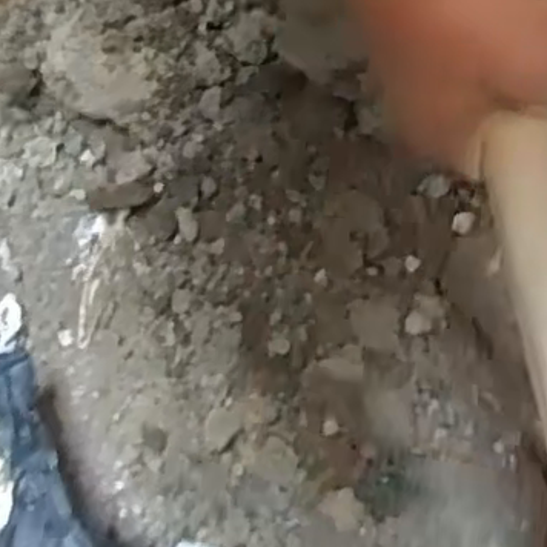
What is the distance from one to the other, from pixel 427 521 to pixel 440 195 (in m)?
0.242

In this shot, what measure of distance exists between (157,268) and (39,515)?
256 millimetres

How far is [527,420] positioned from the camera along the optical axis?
2.316ft

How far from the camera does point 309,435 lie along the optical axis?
74.4cm

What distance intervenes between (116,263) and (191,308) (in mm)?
70

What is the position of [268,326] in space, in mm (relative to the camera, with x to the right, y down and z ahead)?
(-5, 41, 759)

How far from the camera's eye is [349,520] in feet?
2.352

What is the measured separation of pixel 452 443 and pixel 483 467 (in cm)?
2.7

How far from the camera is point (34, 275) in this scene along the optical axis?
71.9 centimetres

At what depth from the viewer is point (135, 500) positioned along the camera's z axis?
0.661 m

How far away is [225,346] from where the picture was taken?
746mm

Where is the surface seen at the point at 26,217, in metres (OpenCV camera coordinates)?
(-0.198, -0.045, 0.745)

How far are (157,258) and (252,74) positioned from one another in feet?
0.553

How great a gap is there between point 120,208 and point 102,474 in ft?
0.716

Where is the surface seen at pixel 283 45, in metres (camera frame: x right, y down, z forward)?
(0.007, -0.184, 0.759)

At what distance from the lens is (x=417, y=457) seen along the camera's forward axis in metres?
0.721

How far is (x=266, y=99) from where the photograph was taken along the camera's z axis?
0.764 metres

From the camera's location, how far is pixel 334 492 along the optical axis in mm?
711
